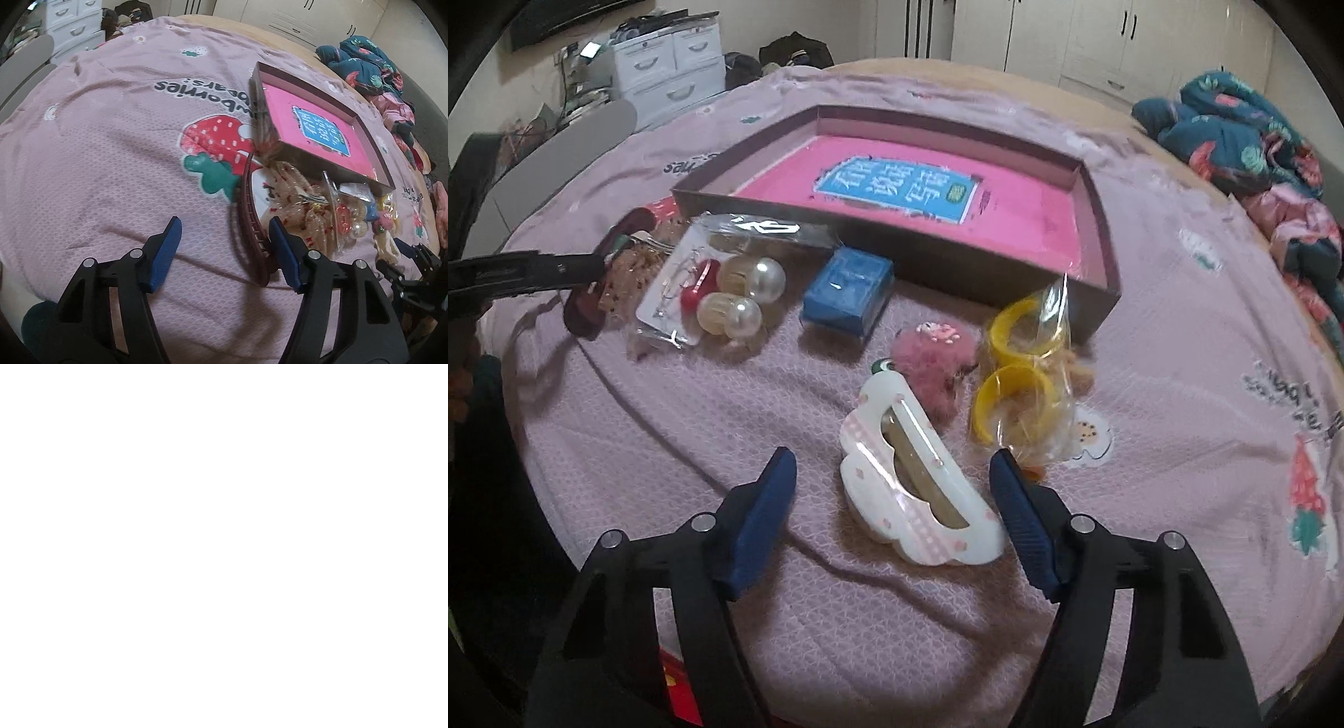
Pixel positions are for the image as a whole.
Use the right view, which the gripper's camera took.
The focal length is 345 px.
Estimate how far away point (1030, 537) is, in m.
0.076
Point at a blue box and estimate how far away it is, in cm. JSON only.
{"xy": [849, 292], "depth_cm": 14.9}
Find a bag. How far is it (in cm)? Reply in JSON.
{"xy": [1019, 387], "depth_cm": 13.4}
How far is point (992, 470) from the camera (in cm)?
11.0
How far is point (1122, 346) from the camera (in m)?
0.173
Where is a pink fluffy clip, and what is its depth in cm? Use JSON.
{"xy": [936, 359], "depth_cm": 12.7}
